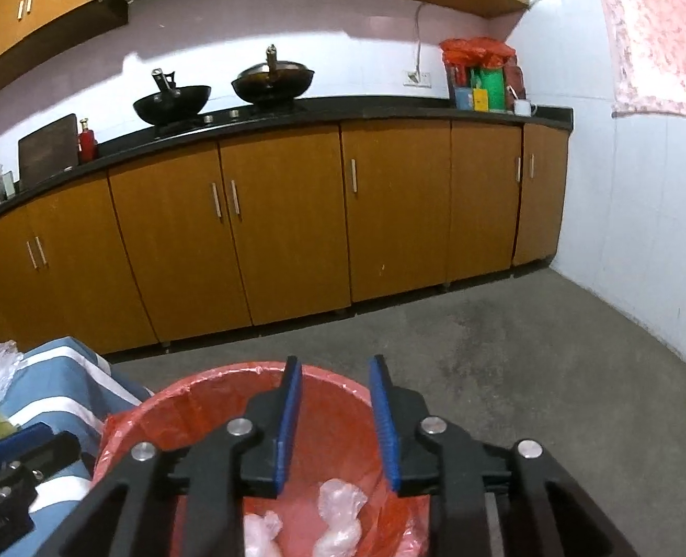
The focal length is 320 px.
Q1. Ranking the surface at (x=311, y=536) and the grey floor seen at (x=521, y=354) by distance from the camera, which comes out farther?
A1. The grey floor seen at (x=521, y=354)

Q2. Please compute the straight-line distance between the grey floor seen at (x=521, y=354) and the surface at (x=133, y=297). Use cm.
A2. 137.1 centimeters

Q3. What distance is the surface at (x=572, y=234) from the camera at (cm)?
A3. 132.3 centimeters

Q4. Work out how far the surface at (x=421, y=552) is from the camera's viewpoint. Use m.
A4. 0.139 meters

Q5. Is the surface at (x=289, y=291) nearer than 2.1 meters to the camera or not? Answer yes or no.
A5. Yes

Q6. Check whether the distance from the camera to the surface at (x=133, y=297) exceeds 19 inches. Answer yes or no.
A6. Yes

